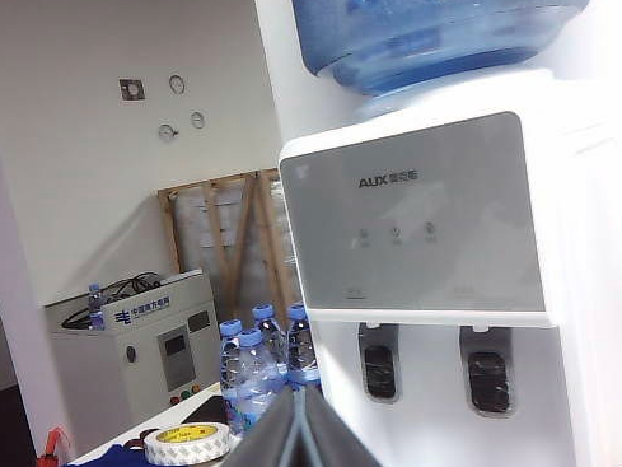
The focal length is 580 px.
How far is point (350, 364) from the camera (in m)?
0.59
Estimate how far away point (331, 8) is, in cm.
50.5
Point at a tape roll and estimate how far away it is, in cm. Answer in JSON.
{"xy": [192, 443], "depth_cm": 74.6}
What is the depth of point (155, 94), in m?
2.51
